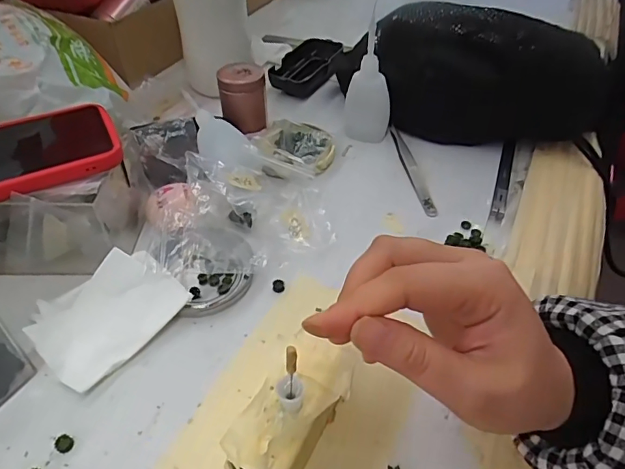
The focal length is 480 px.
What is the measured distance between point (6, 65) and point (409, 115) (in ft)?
1.144

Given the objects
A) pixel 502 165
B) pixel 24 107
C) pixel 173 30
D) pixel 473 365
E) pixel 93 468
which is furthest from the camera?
pixel 173 30

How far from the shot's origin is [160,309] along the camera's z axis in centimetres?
31.6

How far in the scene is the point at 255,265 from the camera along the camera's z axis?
13.67 inches

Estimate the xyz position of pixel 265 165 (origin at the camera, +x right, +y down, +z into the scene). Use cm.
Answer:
(-4.0, -5.9, 40.4)

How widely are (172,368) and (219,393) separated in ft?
0.117

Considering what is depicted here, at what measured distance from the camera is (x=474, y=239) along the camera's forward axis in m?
0.368

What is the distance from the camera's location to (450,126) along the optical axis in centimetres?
47.9

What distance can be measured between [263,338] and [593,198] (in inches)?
12.02

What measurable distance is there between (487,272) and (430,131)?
12.35 inches

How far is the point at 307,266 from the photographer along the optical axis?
35.3cm

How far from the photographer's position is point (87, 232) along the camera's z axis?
320mm

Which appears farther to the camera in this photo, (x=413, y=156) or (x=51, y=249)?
(x=413, y=156)

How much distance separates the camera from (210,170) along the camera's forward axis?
364 mm

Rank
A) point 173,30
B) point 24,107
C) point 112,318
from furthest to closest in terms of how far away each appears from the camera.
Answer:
point 173,30, point 24,107, point 112,318

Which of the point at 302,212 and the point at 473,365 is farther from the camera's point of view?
the point at 302,212

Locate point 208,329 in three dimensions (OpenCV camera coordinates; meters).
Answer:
(-0.070, 0.064, 0.320)

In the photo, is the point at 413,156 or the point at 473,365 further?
the point at 413,156

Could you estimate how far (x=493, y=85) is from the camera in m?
0.429

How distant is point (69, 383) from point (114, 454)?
5.5 cm

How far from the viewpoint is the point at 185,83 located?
544mm

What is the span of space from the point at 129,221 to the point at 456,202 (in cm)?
26.7

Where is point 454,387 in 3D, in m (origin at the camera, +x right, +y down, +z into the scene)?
(0.057, 0.062, 0.191)
